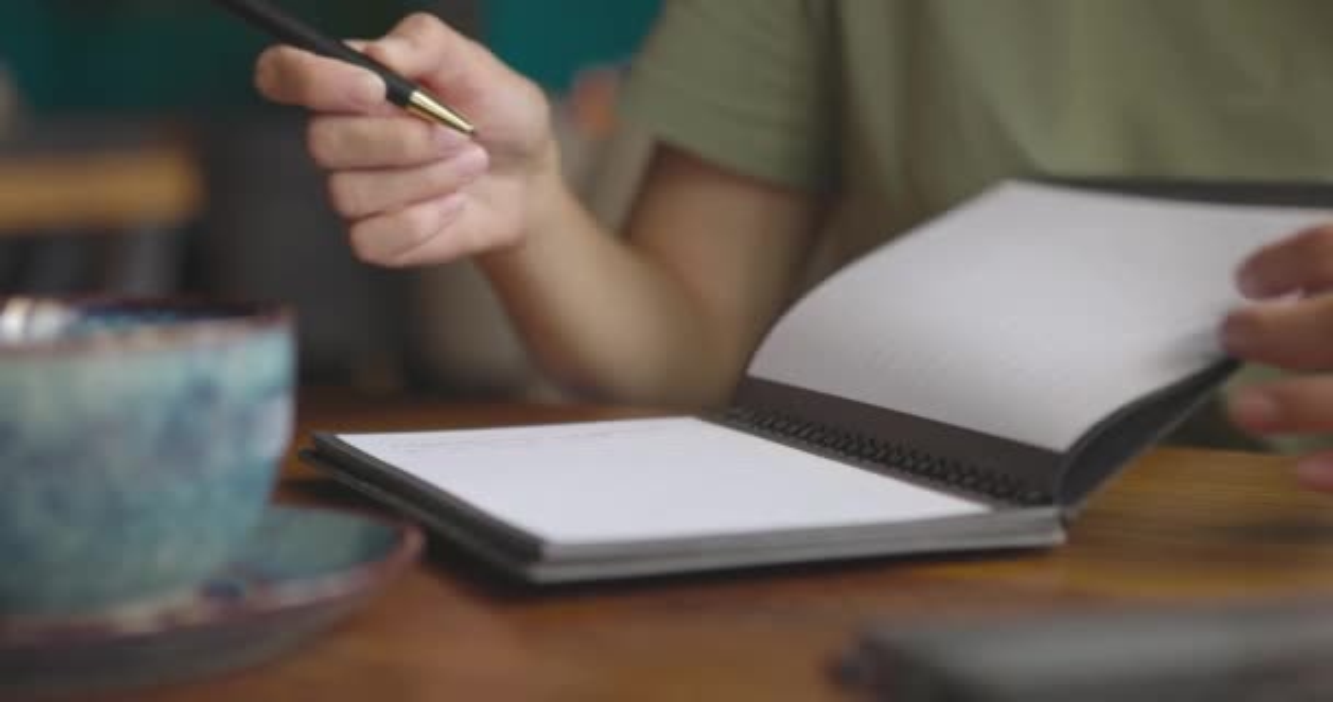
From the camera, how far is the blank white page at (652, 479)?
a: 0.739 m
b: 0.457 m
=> a
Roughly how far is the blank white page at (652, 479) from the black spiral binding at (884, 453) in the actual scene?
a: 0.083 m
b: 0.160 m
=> a
